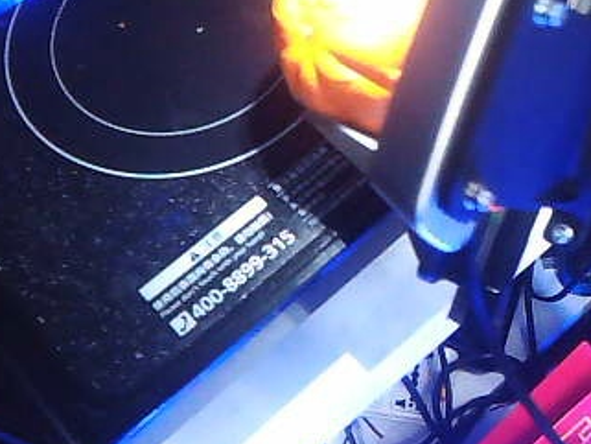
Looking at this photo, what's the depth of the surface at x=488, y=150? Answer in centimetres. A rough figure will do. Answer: 19cm
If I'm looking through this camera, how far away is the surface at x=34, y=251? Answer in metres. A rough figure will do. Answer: 0.36m
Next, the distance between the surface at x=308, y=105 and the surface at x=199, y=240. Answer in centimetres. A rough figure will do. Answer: 8cm
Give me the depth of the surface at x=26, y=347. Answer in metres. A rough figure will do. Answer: 0.34m
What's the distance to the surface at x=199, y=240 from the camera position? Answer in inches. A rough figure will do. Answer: 14in
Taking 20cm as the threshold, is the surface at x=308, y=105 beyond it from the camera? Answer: Yes
